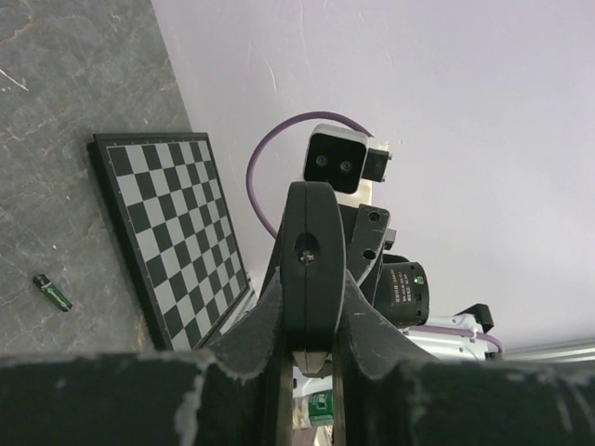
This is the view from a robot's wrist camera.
Looking at this photo, what's the depth of point (295, 31) in cm? Point (295, 31) is at a depth of 70.8 cm.
Looking at this photo, what's the depth of point (370, 264) in cm? Point (370, 264) is at a depth of 23.7 cm.
Looking at this photo, what's the depth of point (412, 240) in cm? Point (412, 240) is at a depth of 78.3 cm.
